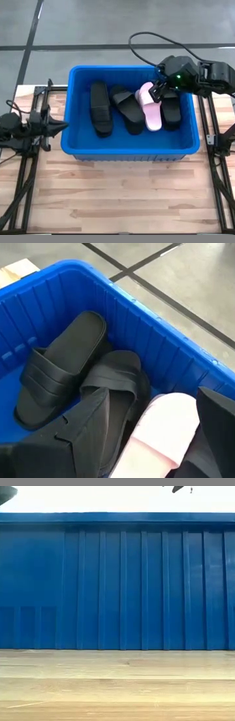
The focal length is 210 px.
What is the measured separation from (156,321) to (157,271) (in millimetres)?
1991

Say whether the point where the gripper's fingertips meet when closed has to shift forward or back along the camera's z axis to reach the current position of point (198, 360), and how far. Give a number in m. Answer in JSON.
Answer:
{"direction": "forward", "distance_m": 0.250}

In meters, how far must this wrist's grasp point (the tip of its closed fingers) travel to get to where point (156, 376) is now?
0.38

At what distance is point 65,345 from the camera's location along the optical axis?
1.505 feet

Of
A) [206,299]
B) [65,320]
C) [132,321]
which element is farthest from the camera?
[206,299]

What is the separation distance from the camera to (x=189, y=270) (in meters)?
2.19

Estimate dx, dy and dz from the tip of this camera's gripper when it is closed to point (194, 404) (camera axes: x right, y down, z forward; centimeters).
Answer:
(12.6, 6.5, 28.5)

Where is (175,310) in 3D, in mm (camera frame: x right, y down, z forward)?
(522, -450, 1874)

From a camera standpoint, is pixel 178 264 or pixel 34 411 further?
pixel 178 264

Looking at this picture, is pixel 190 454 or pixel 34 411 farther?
pixel 34 411

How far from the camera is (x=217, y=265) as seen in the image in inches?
88.18

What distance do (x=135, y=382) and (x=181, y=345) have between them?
0.370 ft

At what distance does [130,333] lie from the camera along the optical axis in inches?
18.05

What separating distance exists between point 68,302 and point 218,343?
1.50m

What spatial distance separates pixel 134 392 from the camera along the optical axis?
15.30 inches

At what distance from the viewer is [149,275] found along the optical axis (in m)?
2.12

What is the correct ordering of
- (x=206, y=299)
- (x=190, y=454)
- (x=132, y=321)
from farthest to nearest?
(x=206, y=299) → (x=132, y=321) → (x=190, y=454)

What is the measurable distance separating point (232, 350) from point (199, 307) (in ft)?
1.66

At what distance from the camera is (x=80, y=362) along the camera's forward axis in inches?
17.40

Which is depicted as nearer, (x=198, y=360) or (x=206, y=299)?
(x=198, y=360)

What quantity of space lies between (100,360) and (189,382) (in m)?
0.19

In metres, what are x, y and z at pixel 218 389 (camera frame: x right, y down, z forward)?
(0.177, 0.051, 0.358)

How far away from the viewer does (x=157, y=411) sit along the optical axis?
0.39 metres

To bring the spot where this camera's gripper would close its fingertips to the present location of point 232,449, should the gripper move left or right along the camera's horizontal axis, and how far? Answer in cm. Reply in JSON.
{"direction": "right", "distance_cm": 2.1}

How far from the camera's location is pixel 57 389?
423 mm

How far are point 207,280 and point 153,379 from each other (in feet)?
6.59

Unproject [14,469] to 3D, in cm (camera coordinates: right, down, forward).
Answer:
(-1.7, 1.8, 3.7)
